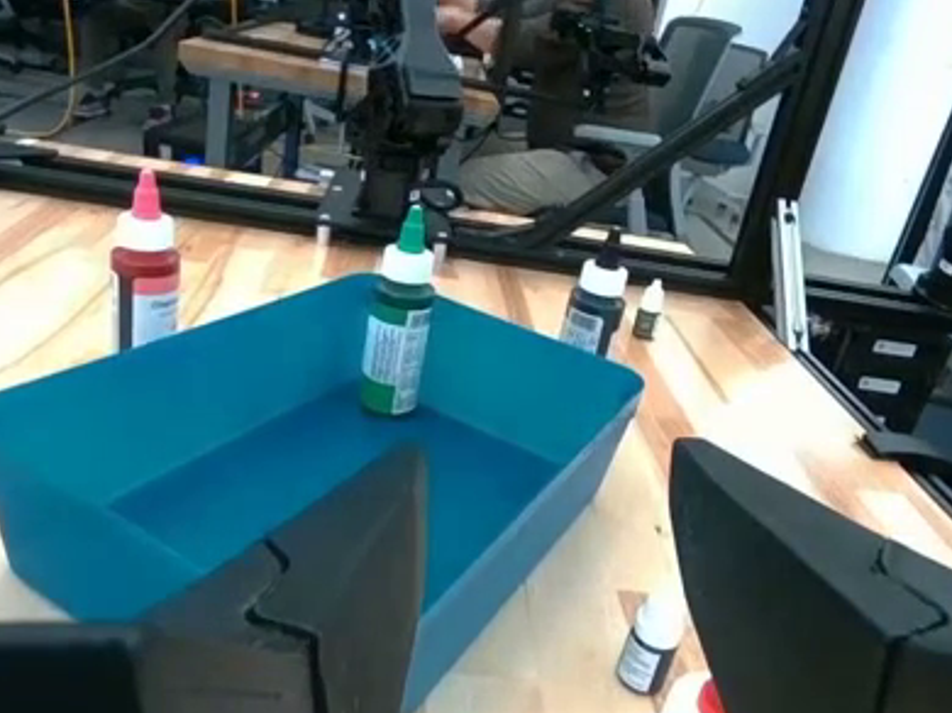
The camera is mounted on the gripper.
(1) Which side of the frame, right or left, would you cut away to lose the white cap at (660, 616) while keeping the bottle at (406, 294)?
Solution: right
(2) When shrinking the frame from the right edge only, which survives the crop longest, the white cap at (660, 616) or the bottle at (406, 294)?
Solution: the bottle
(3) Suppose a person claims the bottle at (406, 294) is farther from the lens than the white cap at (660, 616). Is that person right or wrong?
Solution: right
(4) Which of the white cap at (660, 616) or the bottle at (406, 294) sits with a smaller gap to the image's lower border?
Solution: the white cap
